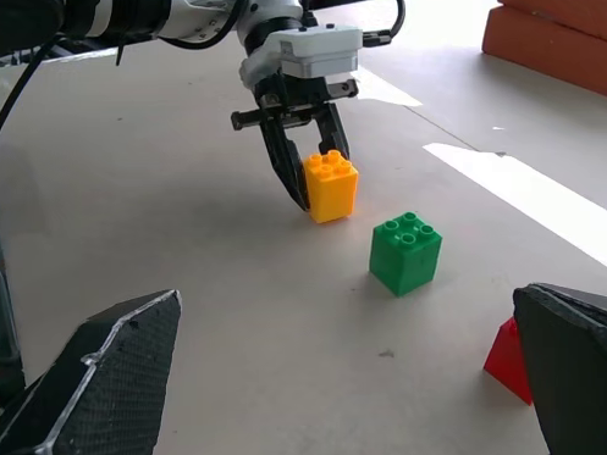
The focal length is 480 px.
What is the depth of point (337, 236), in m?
0.336
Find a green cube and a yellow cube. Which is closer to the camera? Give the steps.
Green cube: at (404, 247), depth ≈ 27.7 cm
Yellow cube: at (331, 176), depth ≈ 32.8 cm
Compare the depths: 27.7 < 32.8
Answer: green cube
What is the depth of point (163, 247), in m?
0.333
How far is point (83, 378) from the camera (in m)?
0.064
